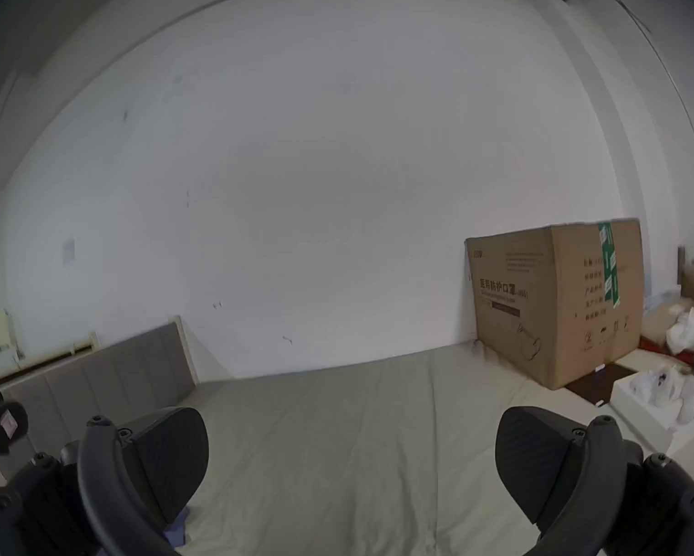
distance from camera to the point at (548, 360)?
Answer:
598 millimetres
Estimate the camera's range to the point at (365, 277).
Answer:
1173 millimetres
So how far away from us is the point at (539, 318) in this picture?
Answer:
649 millimetres
